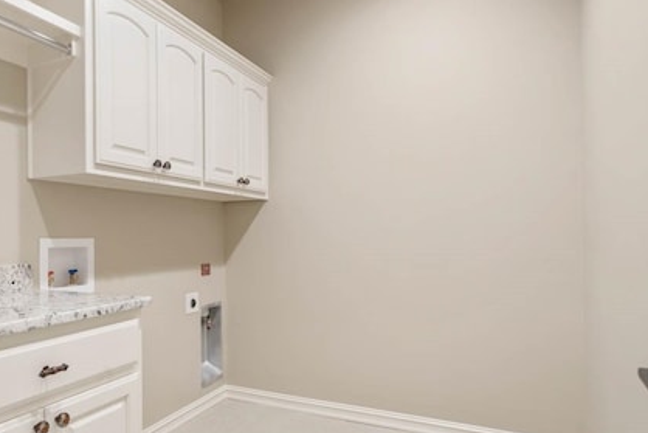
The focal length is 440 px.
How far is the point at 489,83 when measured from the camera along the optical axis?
255 centimetres

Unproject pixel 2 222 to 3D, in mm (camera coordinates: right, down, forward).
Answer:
(-1229, 23, 1548)

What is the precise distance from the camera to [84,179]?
5.68 ft

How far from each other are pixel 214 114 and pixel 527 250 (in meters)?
1.79

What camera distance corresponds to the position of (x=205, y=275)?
9.19 feet

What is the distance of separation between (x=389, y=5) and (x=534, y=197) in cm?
136

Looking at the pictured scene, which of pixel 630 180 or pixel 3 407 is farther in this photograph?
pixel 630 180

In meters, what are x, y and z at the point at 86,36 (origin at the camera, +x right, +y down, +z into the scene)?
(-0.89, -0.67, 1.58)

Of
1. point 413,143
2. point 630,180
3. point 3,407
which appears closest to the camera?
point 3,407

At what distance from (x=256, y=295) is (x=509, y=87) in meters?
1.91

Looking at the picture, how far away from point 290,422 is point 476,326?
47.3 inches

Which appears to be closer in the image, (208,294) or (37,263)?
(37,263)

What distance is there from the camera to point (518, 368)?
2.46 meters

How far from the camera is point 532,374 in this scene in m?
2.44

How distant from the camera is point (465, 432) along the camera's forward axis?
2506 mm

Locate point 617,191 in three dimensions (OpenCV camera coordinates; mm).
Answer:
(995, -80, 1693)

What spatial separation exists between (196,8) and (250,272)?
176 centimetres

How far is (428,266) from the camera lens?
2616 mm

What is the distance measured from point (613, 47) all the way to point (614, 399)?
1.26 m

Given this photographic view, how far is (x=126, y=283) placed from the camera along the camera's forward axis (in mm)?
2131

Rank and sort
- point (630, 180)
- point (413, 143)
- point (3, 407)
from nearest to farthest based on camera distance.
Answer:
point (3, 407), point (630, 180), point (413, 143)

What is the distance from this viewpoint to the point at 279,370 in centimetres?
287
